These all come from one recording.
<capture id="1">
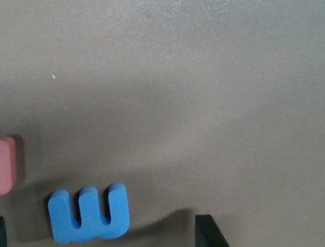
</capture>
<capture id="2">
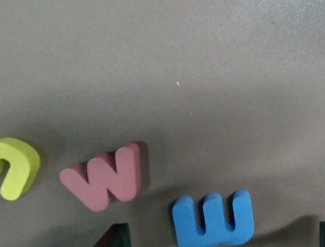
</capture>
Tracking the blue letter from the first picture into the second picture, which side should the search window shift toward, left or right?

Right.

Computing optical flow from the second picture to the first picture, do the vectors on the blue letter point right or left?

Left.

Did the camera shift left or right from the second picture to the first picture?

Right.

